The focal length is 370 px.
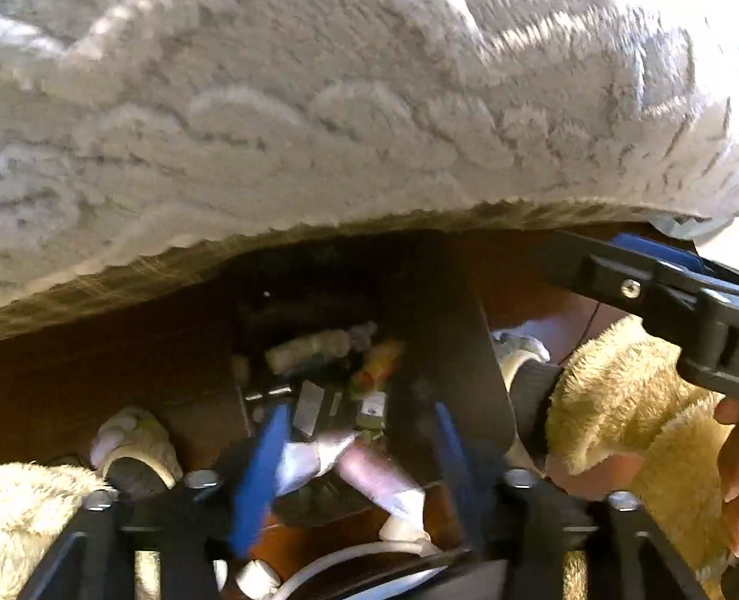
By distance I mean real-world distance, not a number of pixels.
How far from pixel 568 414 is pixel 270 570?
1.230 feet

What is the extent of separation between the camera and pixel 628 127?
130mm

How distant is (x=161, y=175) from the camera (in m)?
0.092

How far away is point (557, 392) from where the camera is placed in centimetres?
36.0

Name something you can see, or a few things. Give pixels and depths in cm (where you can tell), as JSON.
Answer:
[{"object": "dark bin", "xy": [315, 303], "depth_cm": 42.0}, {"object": "reddish wooden floor", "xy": [66, 386], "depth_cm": 31.1}, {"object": "crumpled pinkish-white wrapper", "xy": [369, 475]}, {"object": "thick grey-white fluffy blanket", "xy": [303, 113], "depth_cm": 9.2}, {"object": "cream fleece", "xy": [642, 398], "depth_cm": 26.4}]

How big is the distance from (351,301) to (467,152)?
308 millimetres

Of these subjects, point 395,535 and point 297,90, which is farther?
point 395,535

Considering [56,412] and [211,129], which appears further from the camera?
[56,412]

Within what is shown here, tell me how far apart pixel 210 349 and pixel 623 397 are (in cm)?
43.5

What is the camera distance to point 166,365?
1.174 feet

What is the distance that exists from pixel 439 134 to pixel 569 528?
12.5 cm

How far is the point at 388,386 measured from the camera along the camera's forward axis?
1.330ft

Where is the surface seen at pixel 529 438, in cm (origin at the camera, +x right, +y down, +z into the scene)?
(19.0, 16.1, 38.3)

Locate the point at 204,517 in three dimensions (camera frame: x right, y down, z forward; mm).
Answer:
(-34, 45, 61)

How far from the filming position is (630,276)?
0.081 meters

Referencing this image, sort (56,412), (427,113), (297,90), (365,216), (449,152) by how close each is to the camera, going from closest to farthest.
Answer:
1. (297,90)
2. (427,113)
3. (449,152)
4. (365,216)
5. (56,412)

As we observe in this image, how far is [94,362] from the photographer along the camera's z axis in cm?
33.0

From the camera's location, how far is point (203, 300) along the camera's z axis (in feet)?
1.272
